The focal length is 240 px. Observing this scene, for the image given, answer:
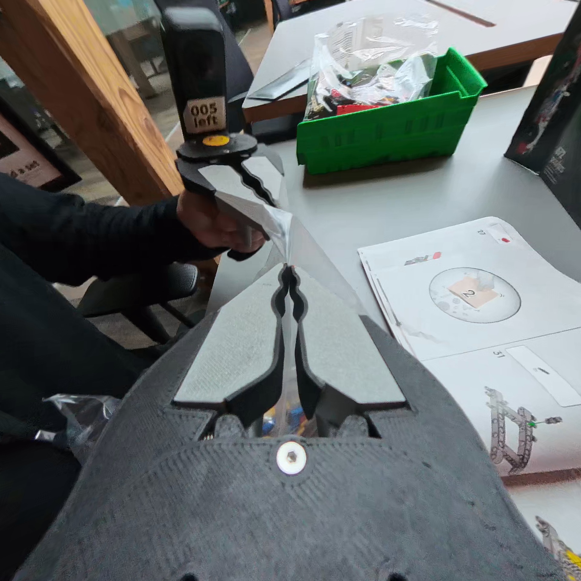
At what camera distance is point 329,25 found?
0.97 metres

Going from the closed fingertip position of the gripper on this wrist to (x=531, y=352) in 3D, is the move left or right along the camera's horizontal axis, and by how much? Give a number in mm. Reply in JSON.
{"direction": "right", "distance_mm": 209}

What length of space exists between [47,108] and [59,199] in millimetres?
569

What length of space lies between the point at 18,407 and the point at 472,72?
733 mm

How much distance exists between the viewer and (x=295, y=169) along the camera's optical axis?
1.758 feet

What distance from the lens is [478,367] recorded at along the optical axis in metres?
0.21

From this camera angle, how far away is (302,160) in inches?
18.83

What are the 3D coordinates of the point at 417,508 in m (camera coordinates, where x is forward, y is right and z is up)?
(0.043, 0.023, -0.039)

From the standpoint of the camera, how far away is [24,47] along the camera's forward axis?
1.817ft

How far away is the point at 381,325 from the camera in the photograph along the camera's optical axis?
28.8 centimetres

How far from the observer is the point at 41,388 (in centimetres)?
25.7

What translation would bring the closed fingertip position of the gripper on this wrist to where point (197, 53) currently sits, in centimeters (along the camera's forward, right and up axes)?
(3.4, -7.1, 16.7)

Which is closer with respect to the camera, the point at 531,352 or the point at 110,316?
the point at 531,352

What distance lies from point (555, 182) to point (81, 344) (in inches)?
26.35

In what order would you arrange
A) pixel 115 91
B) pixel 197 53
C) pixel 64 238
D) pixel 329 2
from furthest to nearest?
1. pixel 329 2
2. pixel 115 91
3. pixel 64 238
4. pixel 197 53

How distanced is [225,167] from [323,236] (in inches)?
8.61

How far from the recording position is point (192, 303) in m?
1.31

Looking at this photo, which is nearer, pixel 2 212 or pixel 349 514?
pixel 349 514

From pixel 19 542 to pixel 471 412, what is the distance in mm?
395

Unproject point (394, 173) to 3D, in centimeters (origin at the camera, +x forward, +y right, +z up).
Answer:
(44.9, 19.1, 21.5)

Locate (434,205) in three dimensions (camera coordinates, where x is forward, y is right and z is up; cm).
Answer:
(38.0, 22.5, 13.2)

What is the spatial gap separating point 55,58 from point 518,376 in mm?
1026

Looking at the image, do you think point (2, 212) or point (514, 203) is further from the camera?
point (514, 203)

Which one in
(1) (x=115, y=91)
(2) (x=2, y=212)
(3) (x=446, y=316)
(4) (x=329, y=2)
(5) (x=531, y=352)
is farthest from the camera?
(4) (x=329, y=2)

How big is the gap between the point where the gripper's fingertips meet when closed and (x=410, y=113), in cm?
40.6

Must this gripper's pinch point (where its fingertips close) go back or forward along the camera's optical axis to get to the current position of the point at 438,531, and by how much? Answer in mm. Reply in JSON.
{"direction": "back", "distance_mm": 112}

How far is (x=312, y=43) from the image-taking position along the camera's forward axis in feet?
2.78
